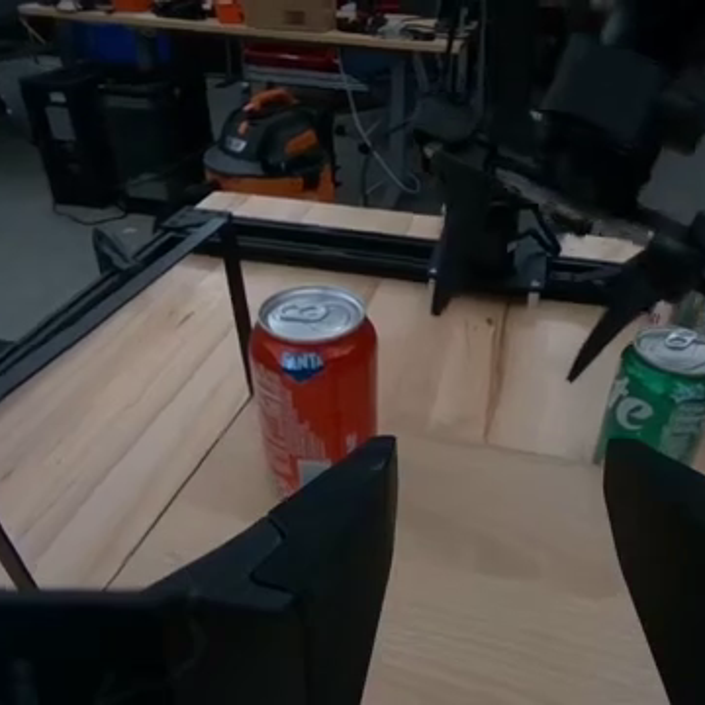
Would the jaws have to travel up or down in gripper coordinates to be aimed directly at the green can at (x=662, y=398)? Down.
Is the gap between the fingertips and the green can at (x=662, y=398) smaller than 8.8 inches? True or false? False.
